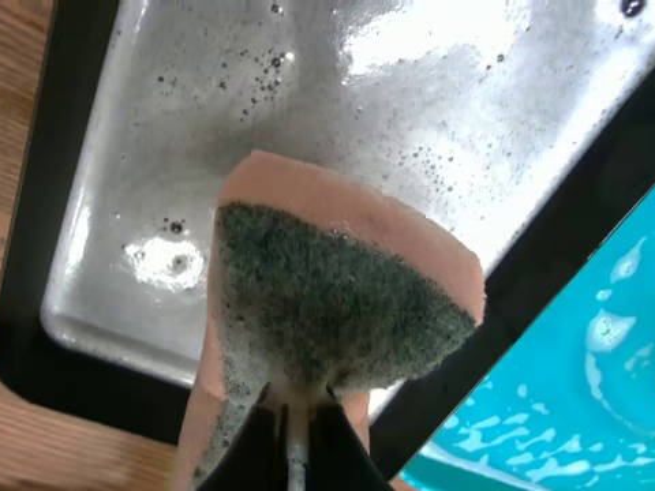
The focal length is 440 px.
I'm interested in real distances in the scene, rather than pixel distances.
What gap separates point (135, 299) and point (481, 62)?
170 millimetres

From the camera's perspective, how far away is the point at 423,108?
0.541ft

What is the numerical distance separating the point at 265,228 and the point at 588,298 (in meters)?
0.186

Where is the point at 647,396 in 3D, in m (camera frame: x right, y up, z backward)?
(0.171, -0.081, -0.247)

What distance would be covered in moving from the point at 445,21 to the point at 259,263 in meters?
0.114

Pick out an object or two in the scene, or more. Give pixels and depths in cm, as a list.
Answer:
- sponge (335, 285): 9.2 cm

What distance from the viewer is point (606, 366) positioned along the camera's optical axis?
0.773 ft

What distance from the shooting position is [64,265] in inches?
7.23

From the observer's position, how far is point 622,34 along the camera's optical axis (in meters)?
0.158

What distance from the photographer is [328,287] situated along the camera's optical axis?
92 mm

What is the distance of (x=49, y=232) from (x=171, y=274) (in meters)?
0.050

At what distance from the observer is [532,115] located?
0.552ft

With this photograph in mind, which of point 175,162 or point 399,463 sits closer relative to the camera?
point 175,162

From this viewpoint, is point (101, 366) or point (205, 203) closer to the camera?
point (205, 203)

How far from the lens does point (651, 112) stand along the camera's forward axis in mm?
158

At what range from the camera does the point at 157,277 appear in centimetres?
19.1

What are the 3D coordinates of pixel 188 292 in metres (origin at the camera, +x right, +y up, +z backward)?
(-0.062, -0.021, -0.195)

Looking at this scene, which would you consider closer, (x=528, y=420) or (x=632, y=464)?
(x=528, y=420)
